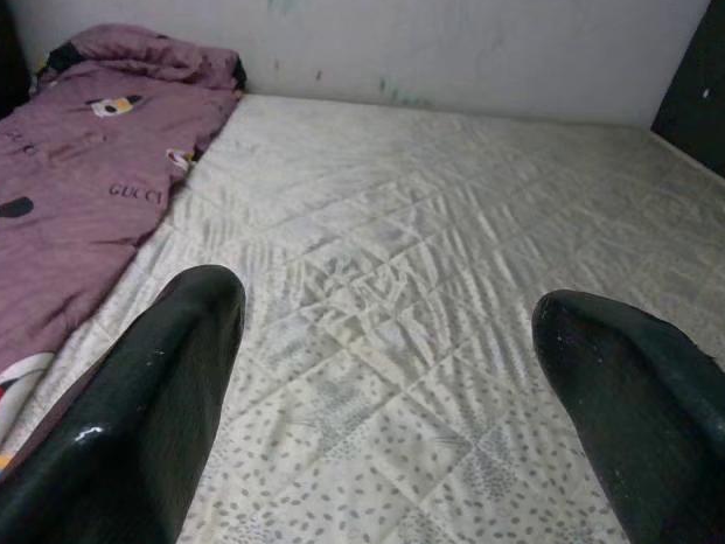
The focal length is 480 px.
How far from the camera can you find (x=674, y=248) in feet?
2.981

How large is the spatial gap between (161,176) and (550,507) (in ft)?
2.584

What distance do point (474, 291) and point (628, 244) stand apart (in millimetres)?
388

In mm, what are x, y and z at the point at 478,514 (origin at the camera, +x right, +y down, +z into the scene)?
(110, 231, 449)

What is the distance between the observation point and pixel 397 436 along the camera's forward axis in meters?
0.511

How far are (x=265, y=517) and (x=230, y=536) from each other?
0.033 metres

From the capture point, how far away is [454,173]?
106.4 cm

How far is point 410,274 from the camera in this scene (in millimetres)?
744

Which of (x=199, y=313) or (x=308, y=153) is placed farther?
(x=308, y=153)

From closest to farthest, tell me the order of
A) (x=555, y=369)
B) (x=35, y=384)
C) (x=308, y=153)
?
(x=555, y=369) → (x=35, y=384) → (x=308, y=153)

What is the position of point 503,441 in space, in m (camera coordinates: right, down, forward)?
(0.155, 0.186, 0.516)

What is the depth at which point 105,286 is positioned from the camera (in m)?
0.644

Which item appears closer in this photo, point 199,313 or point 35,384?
point 199,313

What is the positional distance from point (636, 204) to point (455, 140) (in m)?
0.454

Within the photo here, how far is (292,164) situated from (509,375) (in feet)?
2.128

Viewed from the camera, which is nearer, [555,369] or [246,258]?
[555,369]

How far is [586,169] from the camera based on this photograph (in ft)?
3.840

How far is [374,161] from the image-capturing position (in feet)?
3.514

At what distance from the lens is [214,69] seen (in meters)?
1.227

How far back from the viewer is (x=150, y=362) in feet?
0.215

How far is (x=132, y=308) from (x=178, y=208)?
26.3 centimetres

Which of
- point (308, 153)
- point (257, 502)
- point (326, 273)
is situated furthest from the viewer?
point (308, 153)

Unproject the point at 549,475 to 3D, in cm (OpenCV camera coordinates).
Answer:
(19.4, 21.2, 48.9)
